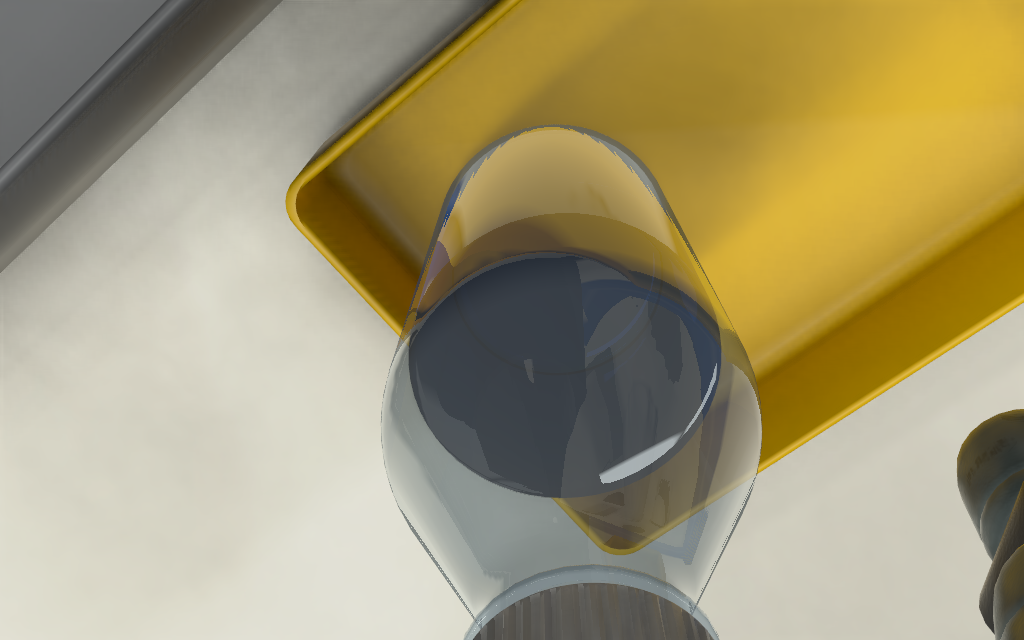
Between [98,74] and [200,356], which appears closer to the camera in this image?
[98,74]

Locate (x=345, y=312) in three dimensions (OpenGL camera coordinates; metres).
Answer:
(-0.058, 0.003, -0.329)

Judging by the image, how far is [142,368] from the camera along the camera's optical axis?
13.27 inches

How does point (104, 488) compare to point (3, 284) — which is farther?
point (104, 488)

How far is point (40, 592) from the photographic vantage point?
37.6 centimetres

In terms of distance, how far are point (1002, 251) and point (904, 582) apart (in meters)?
0.149

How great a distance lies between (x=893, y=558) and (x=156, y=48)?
1.063 feet

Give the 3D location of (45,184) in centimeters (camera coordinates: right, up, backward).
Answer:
(-10.7, 3.1, -21.8)

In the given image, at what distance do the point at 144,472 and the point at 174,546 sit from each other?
3.4 centimetres

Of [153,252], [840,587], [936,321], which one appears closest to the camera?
[936,321]

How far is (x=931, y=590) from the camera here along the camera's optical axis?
37.8 centimetres

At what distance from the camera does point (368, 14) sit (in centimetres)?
29.0

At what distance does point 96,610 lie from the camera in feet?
1.245

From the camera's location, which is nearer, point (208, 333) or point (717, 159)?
point (717, 159)

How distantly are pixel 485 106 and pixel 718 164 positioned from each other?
0.077 m

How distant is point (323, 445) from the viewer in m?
0.350

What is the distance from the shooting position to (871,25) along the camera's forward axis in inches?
11.39

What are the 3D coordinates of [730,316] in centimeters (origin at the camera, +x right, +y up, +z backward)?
(7.5, 0.1, -32.7)

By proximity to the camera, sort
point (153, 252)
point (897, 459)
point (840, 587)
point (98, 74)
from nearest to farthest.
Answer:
point (98, 74) < point (153, 252) < point (897, 459) < point (840, 587)

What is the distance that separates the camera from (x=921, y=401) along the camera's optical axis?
13.55 inches

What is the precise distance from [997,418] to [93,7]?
0.270 meters

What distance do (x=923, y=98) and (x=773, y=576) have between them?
18.9 centimetres

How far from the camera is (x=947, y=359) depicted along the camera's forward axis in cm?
33.8
